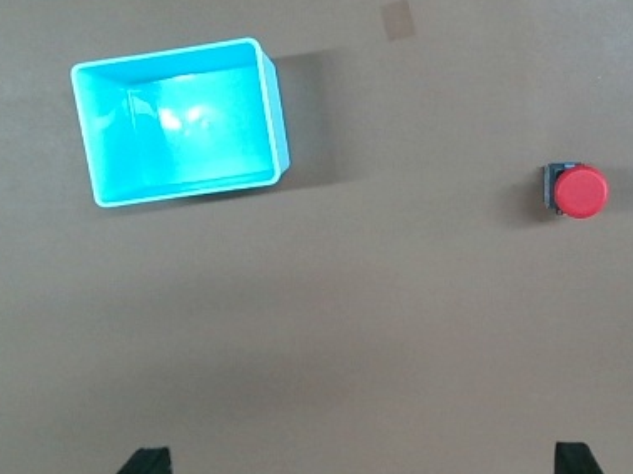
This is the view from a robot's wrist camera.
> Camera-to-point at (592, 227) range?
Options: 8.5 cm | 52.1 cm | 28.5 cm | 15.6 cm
52.1 cm
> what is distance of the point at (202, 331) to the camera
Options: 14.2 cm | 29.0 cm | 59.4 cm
59.4 cm
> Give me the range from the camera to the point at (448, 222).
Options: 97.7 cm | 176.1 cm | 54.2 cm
54.2 cm
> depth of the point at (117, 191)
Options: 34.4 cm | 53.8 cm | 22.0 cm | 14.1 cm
53.8 cm
